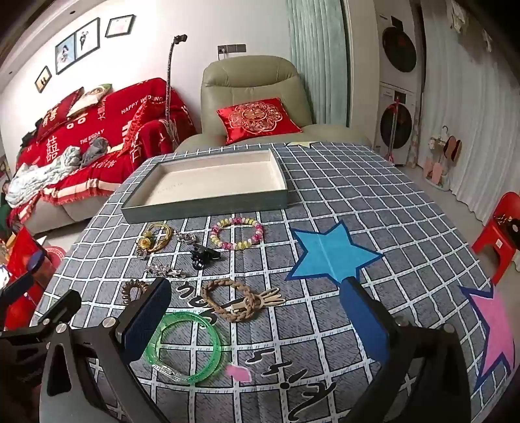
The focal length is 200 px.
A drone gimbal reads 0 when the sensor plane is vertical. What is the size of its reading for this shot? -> 36°
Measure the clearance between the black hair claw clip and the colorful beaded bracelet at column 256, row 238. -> 15 mm
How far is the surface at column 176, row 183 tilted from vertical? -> 90°
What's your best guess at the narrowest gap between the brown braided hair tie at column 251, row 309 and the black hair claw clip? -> 29 mm
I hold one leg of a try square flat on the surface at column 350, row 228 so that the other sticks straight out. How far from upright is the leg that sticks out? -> 0°
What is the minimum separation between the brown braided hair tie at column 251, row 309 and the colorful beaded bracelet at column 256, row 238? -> 46 mm
